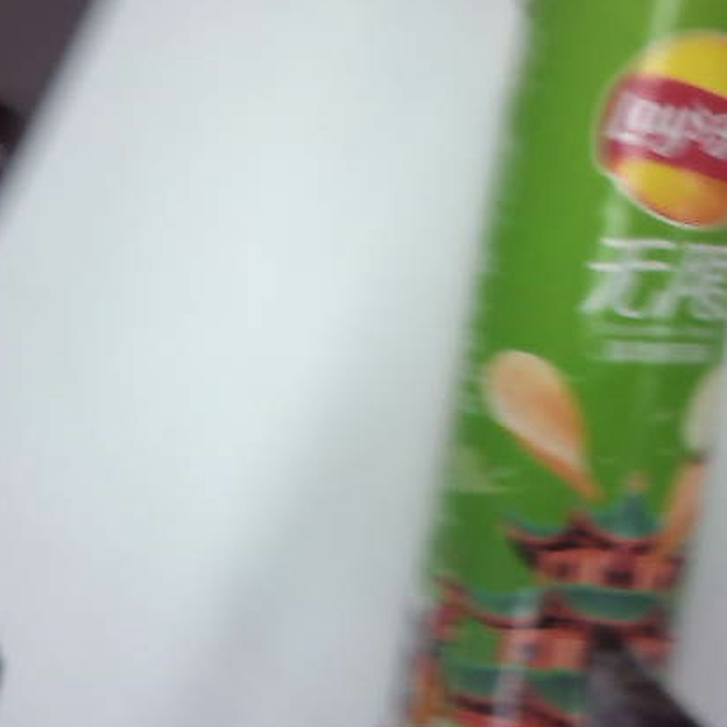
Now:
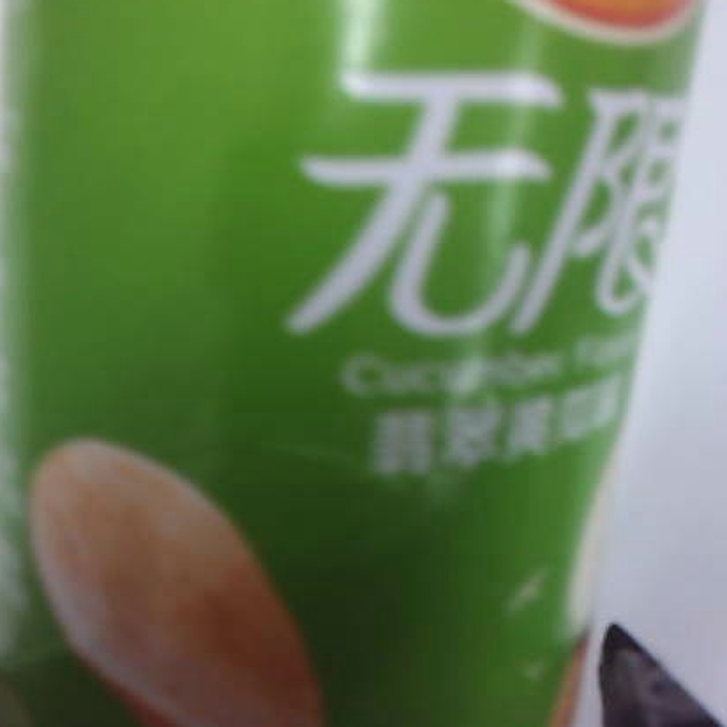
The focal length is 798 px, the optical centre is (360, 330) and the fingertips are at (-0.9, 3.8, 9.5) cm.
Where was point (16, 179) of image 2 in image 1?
[497, 275]
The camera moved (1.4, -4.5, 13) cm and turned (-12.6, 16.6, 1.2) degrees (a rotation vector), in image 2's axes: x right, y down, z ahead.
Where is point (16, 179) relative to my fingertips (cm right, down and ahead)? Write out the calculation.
In image 1: (497, 275)
Lens distortion: small
With the camera's turn undone = (497, 275) rotated by (12.6, -16.6, -1.2) degrees = (261, 92)
Shift in x = 261 − 16 = 245 px
Pixels from centre = 261 − 360 = -99 px
Depth = (focal length × move right − pixels from centre × move ahead) ÷ shift = (798 × 1.4 − (-99) × 13) ÷ 245 = (1117.2 − (-1287)) ÷ 245 = 2404.2 ÷ 245 = 9.8 cm
Right of the camera = (x − centre x) × depth ÷ focal length = (16 − 360) × 9.8 ÷ 798 = -4.2 cm
Down from the camera = (y − centre y) × depth ÷ focal length = (179 − 330) × 9.8 ÷ 798 = -1.9 cm
From the fingertips = (right, down, depth) − fingertips = (-4.2, -1.9, 9.8) − (-0.9, 3.8, 9.5) = (-3.3, -5.7, 0.3) cm
Would closing now pinch that exact spot? no
